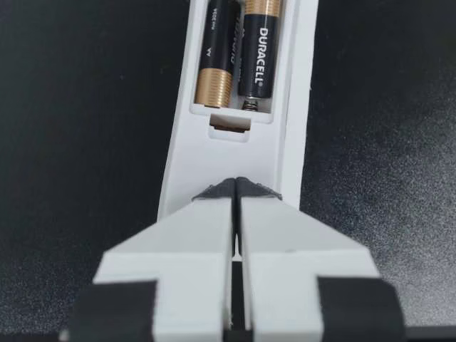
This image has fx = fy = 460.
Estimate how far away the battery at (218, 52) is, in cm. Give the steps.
Real span ≈ 1.4 cm
Edge pixels: (202, 50), (235, 55)
Span in pixels = √((235 - 202)² + (55 - 50)²) = 33 px
Depth = focal length · real span / span in pixels = 460 · 1.4 / 33 = 19.5 cm
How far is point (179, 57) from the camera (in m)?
0.21
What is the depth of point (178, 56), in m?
0.21
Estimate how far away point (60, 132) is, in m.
0.20
